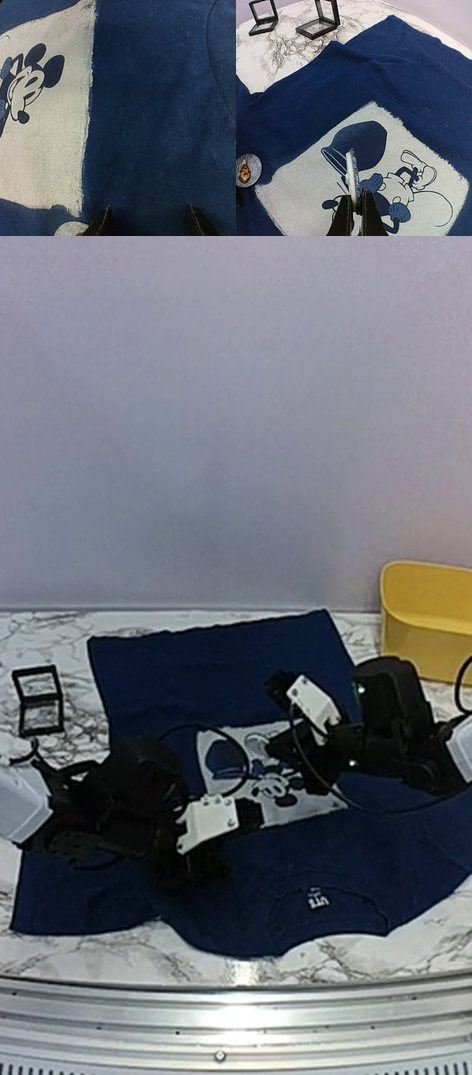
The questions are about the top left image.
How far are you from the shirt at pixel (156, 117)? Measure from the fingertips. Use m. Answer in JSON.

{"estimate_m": 0.06}

